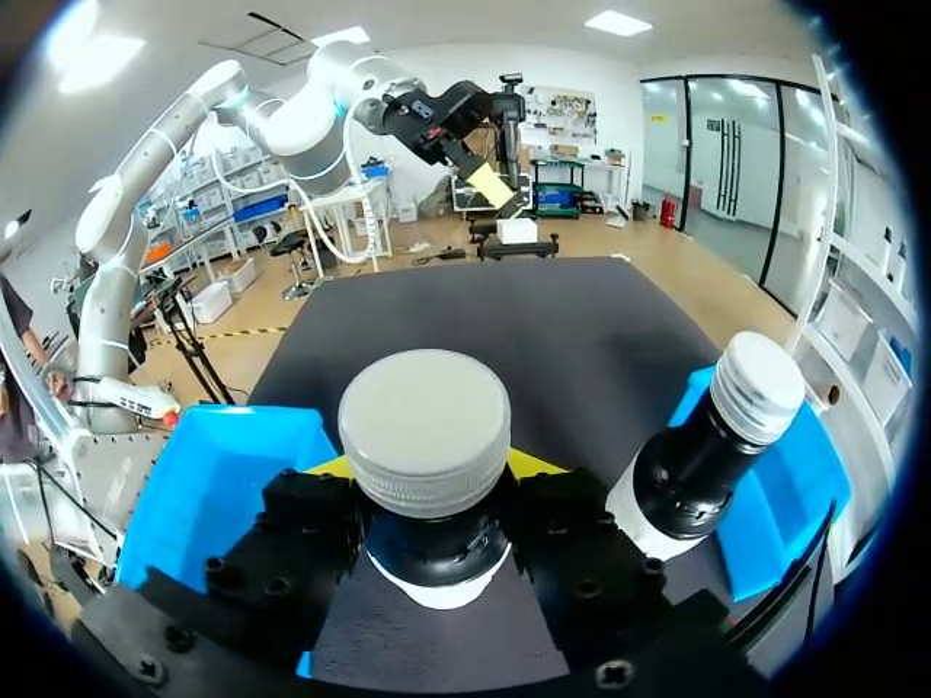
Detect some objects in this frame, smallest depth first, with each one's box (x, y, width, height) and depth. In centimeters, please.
1. white storage bin: [192, 281, 41, 43], 209.1 cm
2. black stool: [269, 231, 44, 69], 216.1 cm
3. white box: [496, 218, 42, 26], 230.8 cm
4. white storage bin: [221, 259, 36, 35], 256.7 cm
5. red fire extinguisher: [659, 196, 17, 32], 320.5 cm
6. blue plastic bin: [233, 195, 55, 27], 327.4 cm

